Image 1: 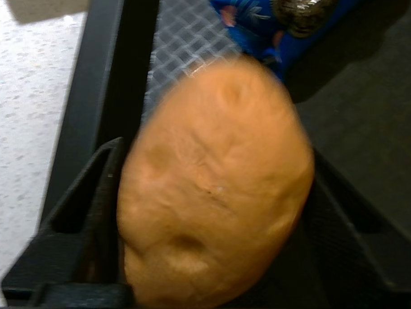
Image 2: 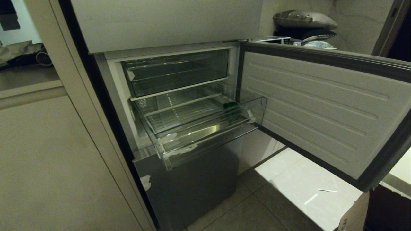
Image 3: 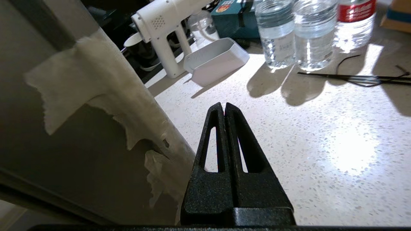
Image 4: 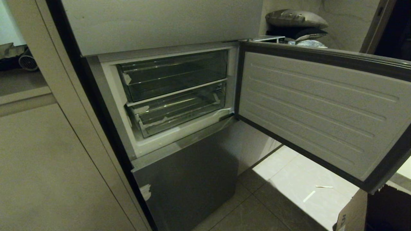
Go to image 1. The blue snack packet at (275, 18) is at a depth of fifteen centimetres.
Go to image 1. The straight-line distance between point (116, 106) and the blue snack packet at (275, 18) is ten centimetres.
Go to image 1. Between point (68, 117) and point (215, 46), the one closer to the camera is point (68, 117).
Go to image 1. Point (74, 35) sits twenty-one centimetres from the camera.
